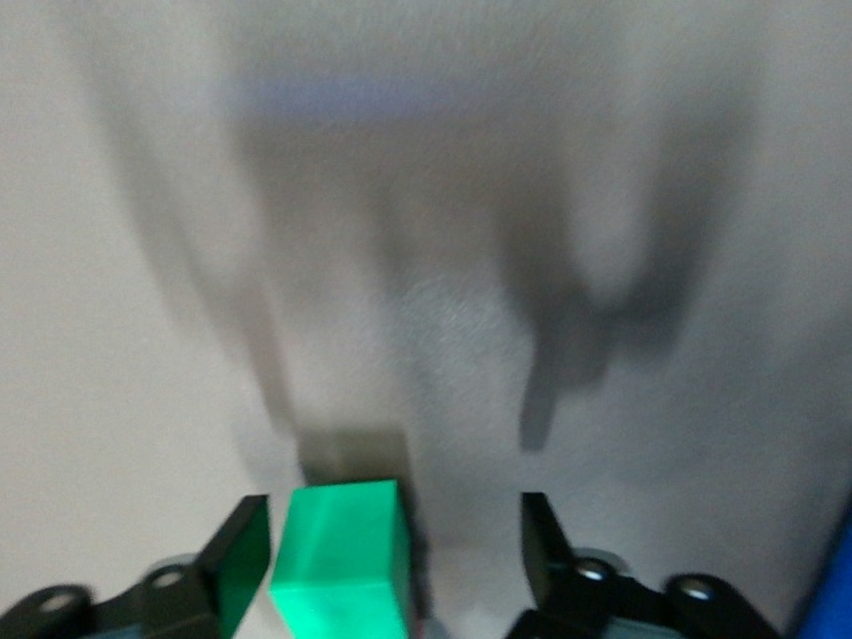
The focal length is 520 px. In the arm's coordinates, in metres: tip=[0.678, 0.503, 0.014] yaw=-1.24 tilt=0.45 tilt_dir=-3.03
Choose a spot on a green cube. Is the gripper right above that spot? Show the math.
Green cube: at (340, 559)
Spot straight below the gripper: (395, 509)
Offset right in the picture ≈ -0.013 m
Offset up in the picture ≈ 0.000 m
Picture right, in the arm's axes = (cos(yaw), sin(yaw)) = (cos(-1.24), sin(-1.24)) = (0.325, -0.946)
Picture up, in the arm's axes = (-sin(yaw), cos(yaw)) = (0.946, 0.325)
Move = offset right × picture right + offset up × picture up = -0.013 × (0.325, -0.946) + 0.000 × (0.946, 0.325) = (-0.004, 0.012) m
New position = tip + move = (0.678, 0.503) + (-0.004, 0.012) = (0.674, 0.515) m
Distance to move = √((-0.004)² + 0.012²) = 0.013 m
Lined up (within 0.02 m)? 0.013 < 0.02, so yes
